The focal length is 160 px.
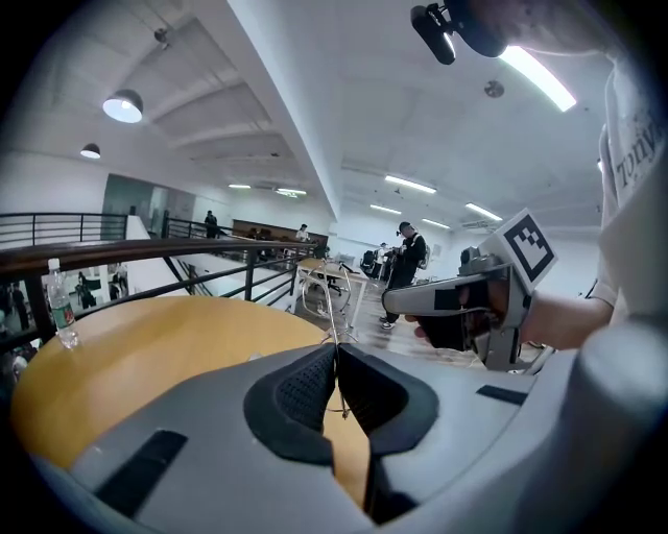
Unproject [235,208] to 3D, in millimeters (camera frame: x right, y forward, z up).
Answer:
(-4538, 6176, 2683)

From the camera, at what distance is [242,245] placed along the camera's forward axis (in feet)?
3.602

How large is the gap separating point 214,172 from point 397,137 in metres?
7.327

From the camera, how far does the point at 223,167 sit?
198.54 inches

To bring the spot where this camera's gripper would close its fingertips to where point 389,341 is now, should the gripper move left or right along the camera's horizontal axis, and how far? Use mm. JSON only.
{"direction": "right", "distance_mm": 747}

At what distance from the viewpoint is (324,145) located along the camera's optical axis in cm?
224.5

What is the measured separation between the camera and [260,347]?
44.5cm

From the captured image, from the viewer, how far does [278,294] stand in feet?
7.966

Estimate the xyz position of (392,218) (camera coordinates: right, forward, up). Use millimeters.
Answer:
(2306, 6001, 1974)

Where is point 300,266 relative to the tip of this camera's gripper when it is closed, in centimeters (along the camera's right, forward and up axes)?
(-49.2, 199.1, 6.4)

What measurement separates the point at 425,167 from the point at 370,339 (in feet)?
14.642

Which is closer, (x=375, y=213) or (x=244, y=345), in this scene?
(x=244, y=345)

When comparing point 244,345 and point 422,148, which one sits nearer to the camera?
point 244,345

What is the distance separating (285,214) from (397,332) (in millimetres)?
5862

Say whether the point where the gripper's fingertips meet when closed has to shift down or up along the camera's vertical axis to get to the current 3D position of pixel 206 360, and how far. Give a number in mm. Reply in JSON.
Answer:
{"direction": "down", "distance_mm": 199}

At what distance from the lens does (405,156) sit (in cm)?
336.8

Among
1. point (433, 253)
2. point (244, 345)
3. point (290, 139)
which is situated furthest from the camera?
point (433, 253)

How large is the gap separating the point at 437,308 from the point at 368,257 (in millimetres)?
6287

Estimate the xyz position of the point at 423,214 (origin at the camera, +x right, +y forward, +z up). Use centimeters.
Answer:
(353.2, 572.2, 214.7)

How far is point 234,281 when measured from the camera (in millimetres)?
3539

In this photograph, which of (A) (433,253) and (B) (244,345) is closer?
(B) (244,345)

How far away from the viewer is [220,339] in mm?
414

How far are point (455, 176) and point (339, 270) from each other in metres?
4.336

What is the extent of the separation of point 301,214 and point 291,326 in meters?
6.170

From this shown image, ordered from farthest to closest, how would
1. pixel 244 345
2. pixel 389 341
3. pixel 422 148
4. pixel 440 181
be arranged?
pixel 440 181 → pixel 422 148 → pixel 389 341 → pixel 244 345

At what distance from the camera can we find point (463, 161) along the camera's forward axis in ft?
8.863

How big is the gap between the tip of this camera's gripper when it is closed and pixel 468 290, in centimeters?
12.5
